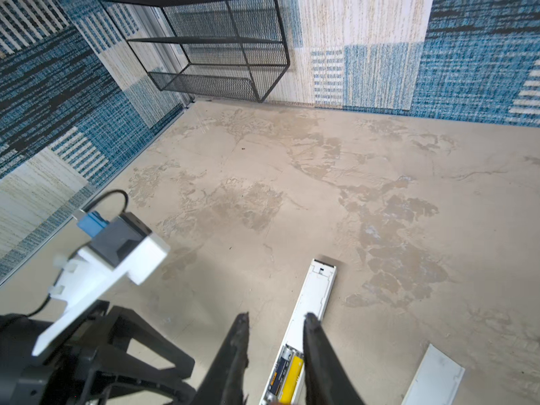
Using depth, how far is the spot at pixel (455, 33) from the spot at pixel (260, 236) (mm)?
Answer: 406
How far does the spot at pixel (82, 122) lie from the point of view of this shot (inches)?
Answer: 21.8
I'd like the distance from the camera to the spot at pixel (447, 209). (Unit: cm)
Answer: 29.2
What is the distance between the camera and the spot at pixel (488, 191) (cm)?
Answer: 29.0
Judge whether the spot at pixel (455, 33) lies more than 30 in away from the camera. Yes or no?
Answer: no
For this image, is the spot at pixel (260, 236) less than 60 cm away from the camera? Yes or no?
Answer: yes
